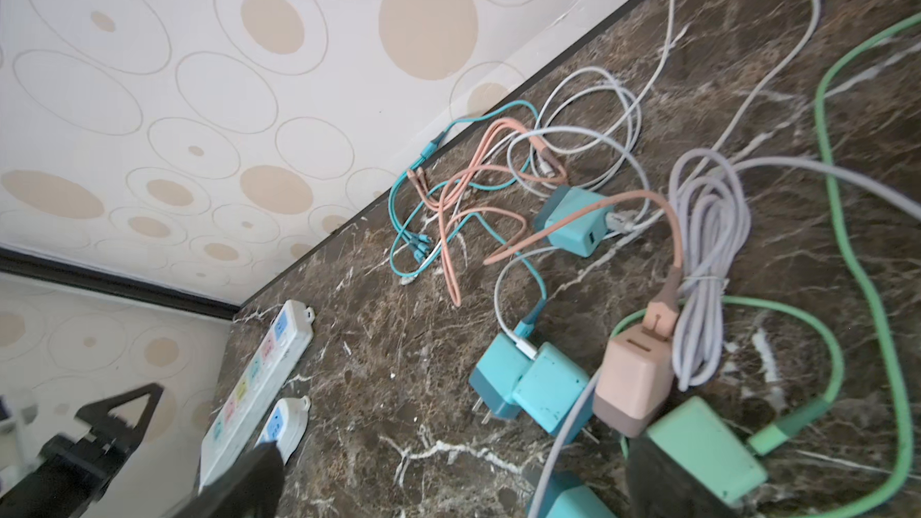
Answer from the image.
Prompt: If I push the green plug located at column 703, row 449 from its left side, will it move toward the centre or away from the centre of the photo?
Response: away from the centre

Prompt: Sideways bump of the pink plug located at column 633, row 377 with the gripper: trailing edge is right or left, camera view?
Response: left

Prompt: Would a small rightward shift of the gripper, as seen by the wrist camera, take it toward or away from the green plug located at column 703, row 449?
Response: toward

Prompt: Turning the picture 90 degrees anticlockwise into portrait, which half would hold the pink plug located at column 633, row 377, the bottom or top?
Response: top

